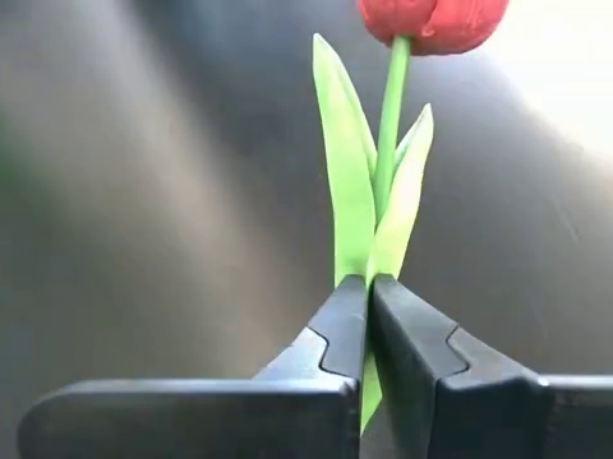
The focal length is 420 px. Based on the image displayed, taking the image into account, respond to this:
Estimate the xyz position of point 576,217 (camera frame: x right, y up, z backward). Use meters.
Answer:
(0.151, 0.007, -0.220)

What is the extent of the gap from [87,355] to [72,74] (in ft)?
0.744

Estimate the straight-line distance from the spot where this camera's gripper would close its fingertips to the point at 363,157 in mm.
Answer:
37

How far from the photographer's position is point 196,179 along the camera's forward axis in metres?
0.269

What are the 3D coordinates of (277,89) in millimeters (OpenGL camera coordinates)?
(-20, 99, -294)

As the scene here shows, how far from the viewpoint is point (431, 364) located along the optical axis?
0.061 metres

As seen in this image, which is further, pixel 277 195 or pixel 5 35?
pixel 5 35

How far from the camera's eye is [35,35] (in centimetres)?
36.6

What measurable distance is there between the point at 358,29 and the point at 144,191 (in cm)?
19.6

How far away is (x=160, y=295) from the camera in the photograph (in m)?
0.236

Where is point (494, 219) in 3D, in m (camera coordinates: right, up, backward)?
(0.106, 0.005, -0.226)

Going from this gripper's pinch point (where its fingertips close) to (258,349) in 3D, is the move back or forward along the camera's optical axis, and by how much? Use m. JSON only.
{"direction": "forward", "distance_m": 0.106}

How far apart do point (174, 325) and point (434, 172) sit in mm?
172

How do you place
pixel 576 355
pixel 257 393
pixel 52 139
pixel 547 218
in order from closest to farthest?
1. pixel 257 393
2. pixel 576 355
3. pixel 547 218
4. pixel 52 139

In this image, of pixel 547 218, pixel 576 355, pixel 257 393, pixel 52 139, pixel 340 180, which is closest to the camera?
pixel 257 393

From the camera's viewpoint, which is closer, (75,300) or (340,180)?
(340,180)

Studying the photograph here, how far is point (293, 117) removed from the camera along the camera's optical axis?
281 mm

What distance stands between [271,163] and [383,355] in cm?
19.6

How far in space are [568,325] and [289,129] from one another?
0.652ft

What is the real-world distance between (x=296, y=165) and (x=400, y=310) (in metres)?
0.193

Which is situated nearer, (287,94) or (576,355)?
(576,355)

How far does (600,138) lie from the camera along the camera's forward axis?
0.789ft

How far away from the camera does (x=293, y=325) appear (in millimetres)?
217

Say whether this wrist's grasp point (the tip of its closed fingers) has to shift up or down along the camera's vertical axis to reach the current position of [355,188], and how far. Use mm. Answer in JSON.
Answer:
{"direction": "up", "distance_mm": 28}

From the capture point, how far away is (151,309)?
0.233 m

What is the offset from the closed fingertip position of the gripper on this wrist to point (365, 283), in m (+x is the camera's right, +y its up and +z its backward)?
(-0.004, 0.005, 0.011)

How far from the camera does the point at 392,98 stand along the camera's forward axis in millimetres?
116
